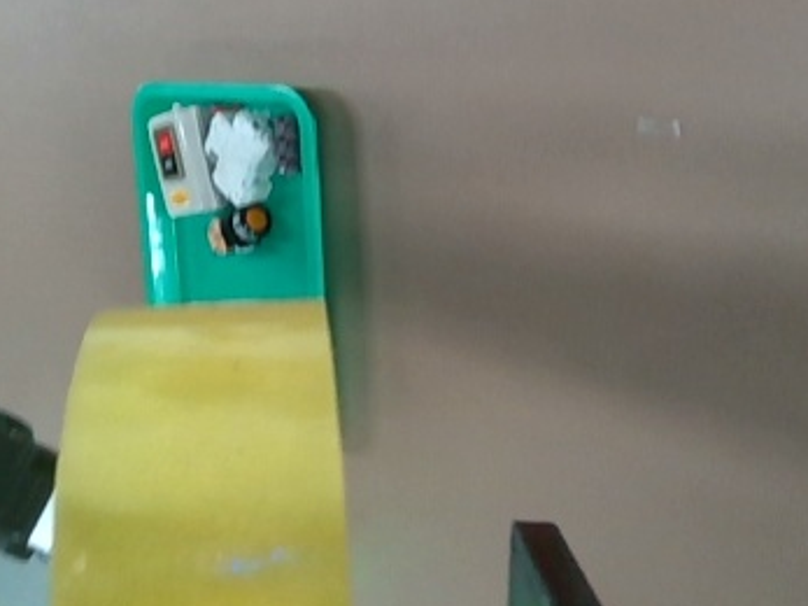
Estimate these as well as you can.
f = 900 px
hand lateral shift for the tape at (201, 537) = 9 mm to the left.
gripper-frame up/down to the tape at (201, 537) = 3 mm up.
